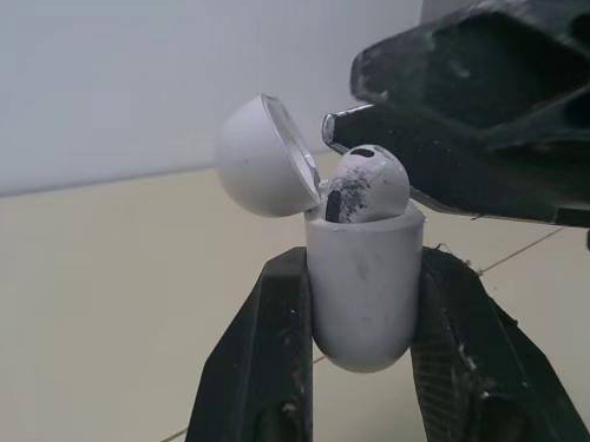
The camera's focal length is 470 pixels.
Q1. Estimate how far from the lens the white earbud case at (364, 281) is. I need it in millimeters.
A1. 72 mm

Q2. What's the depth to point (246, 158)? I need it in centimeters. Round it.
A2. 7 cm

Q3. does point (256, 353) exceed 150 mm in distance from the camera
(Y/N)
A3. N

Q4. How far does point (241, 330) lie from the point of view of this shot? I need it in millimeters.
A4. 69 mm

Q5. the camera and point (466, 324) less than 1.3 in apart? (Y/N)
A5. N

